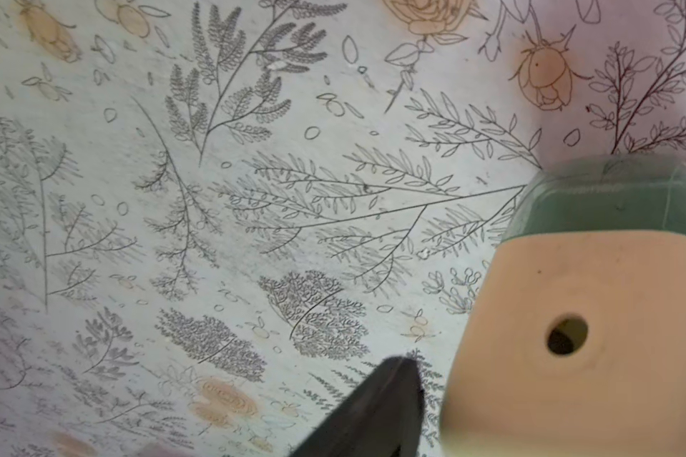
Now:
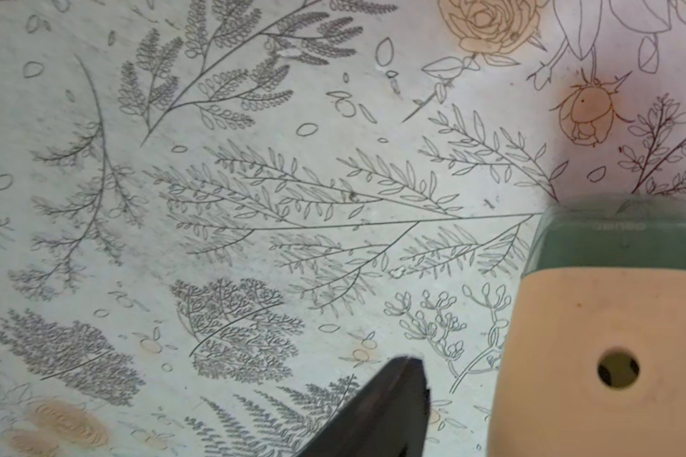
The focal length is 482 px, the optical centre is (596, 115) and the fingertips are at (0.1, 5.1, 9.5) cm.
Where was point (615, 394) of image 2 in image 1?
[558, 363]
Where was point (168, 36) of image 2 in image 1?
[187, 69]
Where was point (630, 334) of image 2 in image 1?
[584, 299]
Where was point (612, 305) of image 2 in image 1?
[571, 270]
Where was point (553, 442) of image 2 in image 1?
[501, 413]
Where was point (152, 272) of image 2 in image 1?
[241, 271]
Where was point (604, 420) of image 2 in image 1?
[543, 390]
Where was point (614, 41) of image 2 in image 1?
out of view
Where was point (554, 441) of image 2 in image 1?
[503, 412]
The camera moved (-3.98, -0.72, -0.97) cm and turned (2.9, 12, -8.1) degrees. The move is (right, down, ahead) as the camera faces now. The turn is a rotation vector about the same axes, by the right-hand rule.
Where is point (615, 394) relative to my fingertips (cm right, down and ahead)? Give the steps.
Match in image 1: (558, 363)
Lens distortion: small
Without the rotation = (558, 363) rotated by (-2.9, -12, 8.1) degrees = (411, 392)
Disparity in x = 411 - 615 = -204 px
Pixels from centre = 411 - 596 = -185 px
Depth = (focal length × move right - pixels from centre × move ahead) / disparity = (482 × (-3.98) - (-185) × (-0.97)) / (-204) = (-1918.36 - 179.45) / (-204) = -2097.81 / (-204) = 10.3 cm
Right of the camera ≈ 0.4 cm
Down from the camera ≈ 5.6 cm
Offset = (right, down, depth) - fingertips = (0.4, 5.6, 10.3) - (0.1, 5.1, 9.5) = (0.3, 0.5, 0.8) cm
Is that point where the fingertips would close? yes
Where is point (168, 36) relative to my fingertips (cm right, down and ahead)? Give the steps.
Match in image 1: (187, 69)
Lens distortion: small
Without the rotation = (187, 69) rotated by (-2.9, -12, 8.1) degrees = (-10, 7)
Disparity in x = -10 - 168 = -178 px
Pixels from centre = -10 - 596 = -606 px
Depth = (focal length × move right - pixels from centre × move ahead) / disparity = (482 × (-3.98) - (-606) × (-0.97)) / (-178) = (-1918.36 - 587.82) / (-178) = -2506.18 / (-178) = 14.1 cm
Right of the camera = (x - centre x) × depth / focal length = (168 - 596) × 14.1 / 482 = -12.5 cm
Down from the camera = (y - centre y) × depth / focal length = (36 - 115) × 14.1 / 482 = -2.3 cm
Offset = (right, down, depth) - fingertips = (-12.5, -2.3, 14.1) - (0.1, 5.1, 9.5) = (-12.6, -7.4, 4.6) cm
Is that point where the fingertips would close? no
